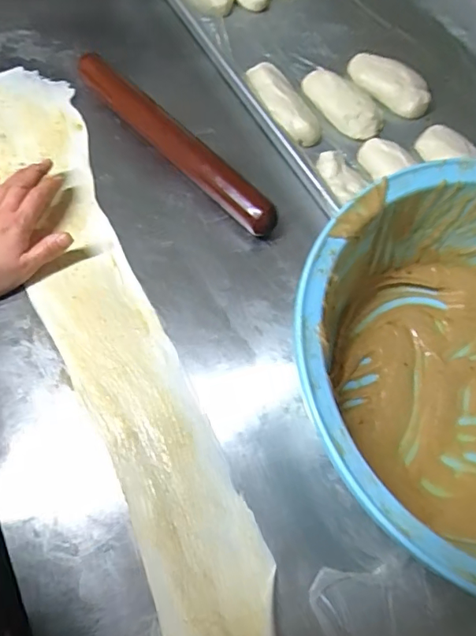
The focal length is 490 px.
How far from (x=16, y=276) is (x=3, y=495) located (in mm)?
207

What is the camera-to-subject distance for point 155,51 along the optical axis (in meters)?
0.73

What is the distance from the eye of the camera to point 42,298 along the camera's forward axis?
1.666 ft

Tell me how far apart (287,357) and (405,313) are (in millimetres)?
137

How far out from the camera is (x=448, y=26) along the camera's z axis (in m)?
0.71

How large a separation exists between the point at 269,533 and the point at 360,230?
0.28 metres

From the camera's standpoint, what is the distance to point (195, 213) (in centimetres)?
57.2

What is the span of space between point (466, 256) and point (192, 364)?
0.31 meters

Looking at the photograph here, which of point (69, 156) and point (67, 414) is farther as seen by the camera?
point (69, 156)

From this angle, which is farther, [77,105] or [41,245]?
[77,105]

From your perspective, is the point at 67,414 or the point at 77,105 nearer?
the point at 67,414

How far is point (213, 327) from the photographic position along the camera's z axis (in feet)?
1.69

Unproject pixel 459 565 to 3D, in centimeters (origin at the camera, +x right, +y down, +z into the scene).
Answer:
(14.3, 15.9, 31.8)

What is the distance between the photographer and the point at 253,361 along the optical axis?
50.3cm

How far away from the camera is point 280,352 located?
0.51 metres

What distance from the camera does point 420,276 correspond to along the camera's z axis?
1.766ft

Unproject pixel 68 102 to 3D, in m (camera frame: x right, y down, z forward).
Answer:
(-0.215, -0.273, 0.625)

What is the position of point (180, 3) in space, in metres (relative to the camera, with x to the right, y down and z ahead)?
(-0.079, -0.431, 0.678)

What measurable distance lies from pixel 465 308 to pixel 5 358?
47.9cm

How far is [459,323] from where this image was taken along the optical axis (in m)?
0.53

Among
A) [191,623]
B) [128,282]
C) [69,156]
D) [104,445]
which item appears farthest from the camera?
[69,156]

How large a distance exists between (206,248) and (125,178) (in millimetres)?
131

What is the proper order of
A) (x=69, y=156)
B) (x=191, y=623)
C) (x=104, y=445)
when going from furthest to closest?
(x=69, y=156) → (x=104, y=445) → (x=191, y=623)
